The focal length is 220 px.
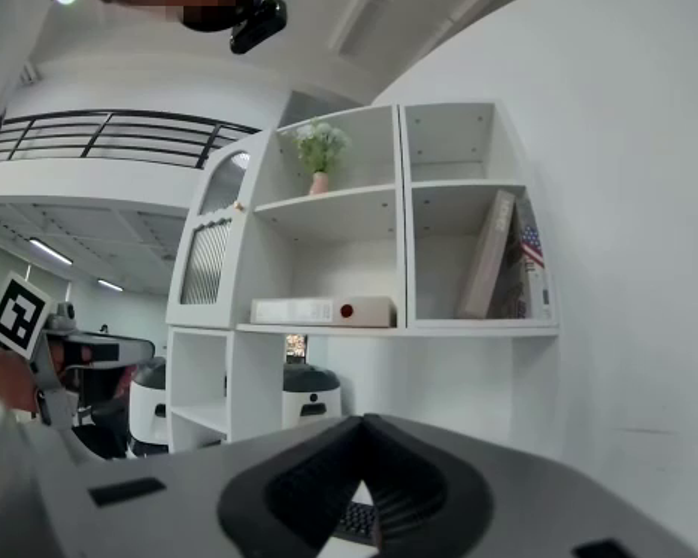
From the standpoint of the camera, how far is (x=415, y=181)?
74.0 centimetres

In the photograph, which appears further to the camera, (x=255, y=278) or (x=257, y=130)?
(x=257, y=130)

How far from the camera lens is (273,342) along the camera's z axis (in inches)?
25.32

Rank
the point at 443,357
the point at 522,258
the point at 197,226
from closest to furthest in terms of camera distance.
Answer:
the point at 522,258
the point at 197,226
the point at 443,357

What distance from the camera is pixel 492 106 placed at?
1.596 ft

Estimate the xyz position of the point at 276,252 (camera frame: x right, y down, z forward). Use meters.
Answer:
(-0.223, -0.082, 0.683)

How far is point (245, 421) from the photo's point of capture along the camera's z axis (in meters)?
0.49

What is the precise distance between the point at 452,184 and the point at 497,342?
0.51 metres

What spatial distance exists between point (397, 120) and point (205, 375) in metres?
0.99

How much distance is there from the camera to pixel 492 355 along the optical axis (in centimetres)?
61.9

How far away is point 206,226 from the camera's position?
634 mm

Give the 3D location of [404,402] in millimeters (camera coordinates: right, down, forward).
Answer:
(263, 585, 956)

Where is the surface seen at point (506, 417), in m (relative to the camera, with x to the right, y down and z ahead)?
(0.471, 0.409, 0.509)

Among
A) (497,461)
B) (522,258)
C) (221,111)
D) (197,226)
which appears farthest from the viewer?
(221,111)

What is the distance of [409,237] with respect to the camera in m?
0.44

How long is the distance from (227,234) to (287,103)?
3601mm

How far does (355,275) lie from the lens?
2.297 ft

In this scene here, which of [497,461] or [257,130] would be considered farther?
[257,130]

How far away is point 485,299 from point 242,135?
313.9 cm

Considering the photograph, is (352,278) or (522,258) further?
(352,278)

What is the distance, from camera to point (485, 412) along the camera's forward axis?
58.0 cm

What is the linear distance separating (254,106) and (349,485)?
12.653ft

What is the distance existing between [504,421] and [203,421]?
861mm
